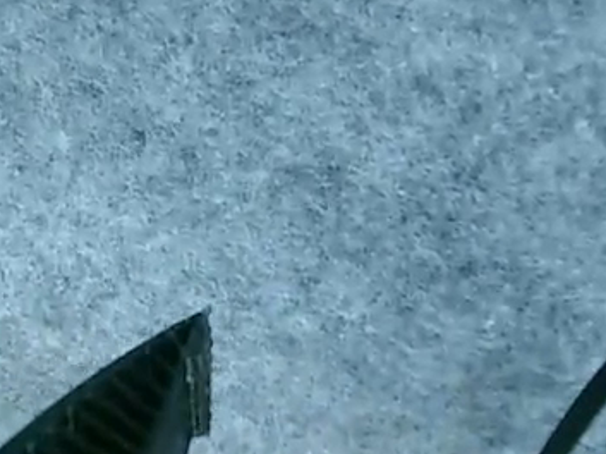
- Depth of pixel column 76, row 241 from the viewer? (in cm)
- Roughly 15cm from the viewpoint.
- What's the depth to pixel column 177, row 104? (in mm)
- I'd estimate 136mm.
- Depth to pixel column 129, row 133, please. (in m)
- Roughly 0.14m.
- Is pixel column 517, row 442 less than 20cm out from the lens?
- yes
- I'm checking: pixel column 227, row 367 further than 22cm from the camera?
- no
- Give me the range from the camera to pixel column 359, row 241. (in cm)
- Depth: 14cm.
